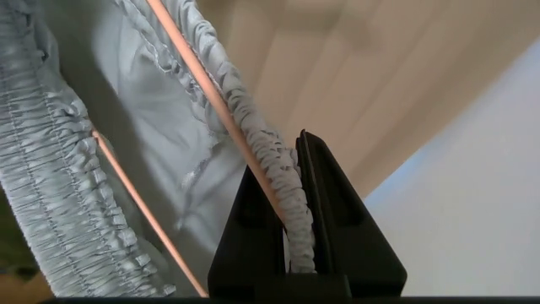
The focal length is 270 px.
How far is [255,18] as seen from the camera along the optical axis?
0.50 m
